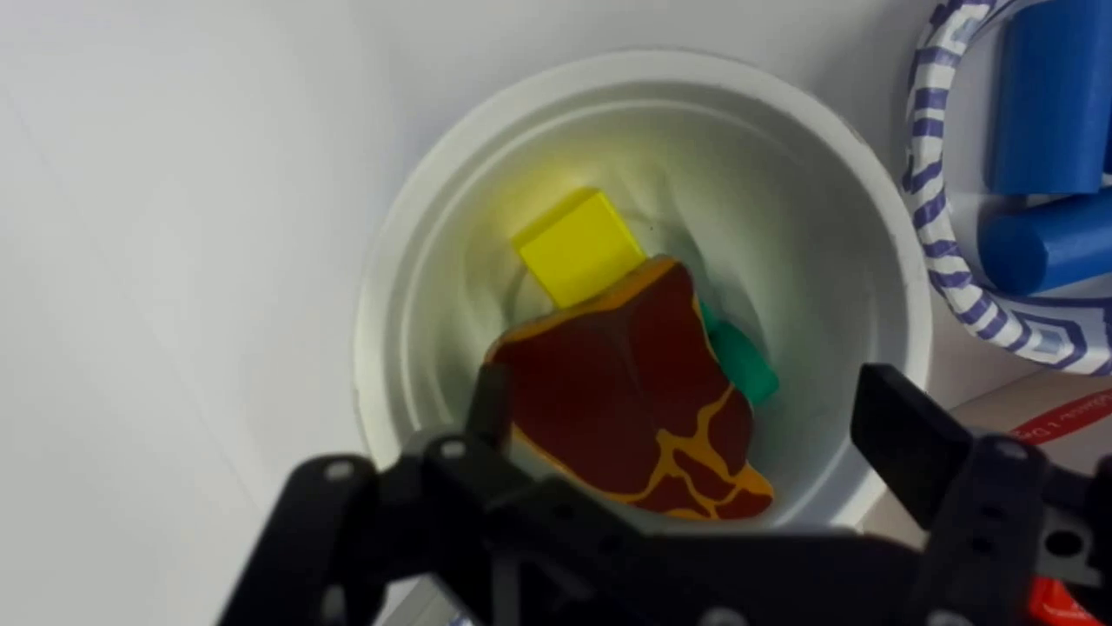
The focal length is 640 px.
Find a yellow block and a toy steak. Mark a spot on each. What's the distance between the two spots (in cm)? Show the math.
Yellow block: at (581, 248), depth ~ 19.0 cm
Toy steak: at (608, 392), depth ~ 17.9 cm
Gap in the image plane ~ 4.2 cm
Depth gap = 19.0 - 17.9 = 1.1 cm
Distance = sqrt(gap in the image plane**2 + depth gap**2) = sqrt(4.2**2 + 1.1**2) = 4.3 cm
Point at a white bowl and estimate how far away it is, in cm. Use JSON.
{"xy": [799, 148], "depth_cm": 17.0}
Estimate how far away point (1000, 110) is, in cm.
22.7
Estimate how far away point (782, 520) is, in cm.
20.5
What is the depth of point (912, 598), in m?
0.07
